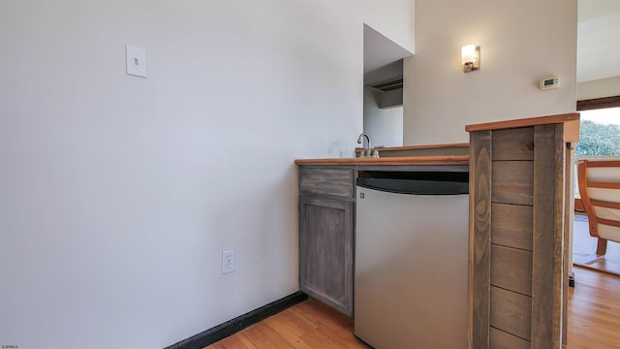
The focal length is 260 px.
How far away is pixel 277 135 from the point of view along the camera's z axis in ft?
5.10

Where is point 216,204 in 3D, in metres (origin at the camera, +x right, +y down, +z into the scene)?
(-0.46, 0.15, 1.29)

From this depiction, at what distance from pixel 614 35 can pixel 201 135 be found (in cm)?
464

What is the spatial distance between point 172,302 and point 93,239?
0.43 m

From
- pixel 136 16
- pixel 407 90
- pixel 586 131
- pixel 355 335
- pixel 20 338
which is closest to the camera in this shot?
pixel 20 338

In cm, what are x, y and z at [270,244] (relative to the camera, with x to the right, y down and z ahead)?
(-23, 41, 152)

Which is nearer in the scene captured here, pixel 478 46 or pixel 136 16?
pixel 136 16

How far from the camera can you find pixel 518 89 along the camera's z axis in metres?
2.21

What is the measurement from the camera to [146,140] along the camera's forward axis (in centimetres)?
109

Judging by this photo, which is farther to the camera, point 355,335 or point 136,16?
point 355,335

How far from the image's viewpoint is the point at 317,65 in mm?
1798

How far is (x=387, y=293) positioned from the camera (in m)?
1.12

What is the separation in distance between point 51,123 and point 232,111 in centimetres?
68

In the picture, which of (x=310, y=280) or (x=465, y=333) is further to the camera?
(x=310, y=280)

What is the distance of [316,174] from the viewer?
1.54 metres

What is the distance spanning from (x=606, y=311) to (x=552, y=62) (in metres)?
1.75

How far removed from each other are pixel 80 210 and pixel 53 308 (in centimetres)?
34

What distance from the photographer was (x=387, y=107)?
4453 mm

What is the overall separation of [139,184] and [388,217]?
3.43ft

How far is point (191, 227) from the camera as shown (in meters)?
1.22

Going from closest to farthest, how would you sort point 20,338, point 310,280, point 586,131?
1. point 20,338
2. point 310,280
3. point 586,131

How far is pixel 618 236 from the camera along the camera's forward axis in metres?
2.02

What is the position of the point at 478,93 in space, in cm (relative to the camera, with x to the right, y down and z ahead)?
(156, -75, 243)
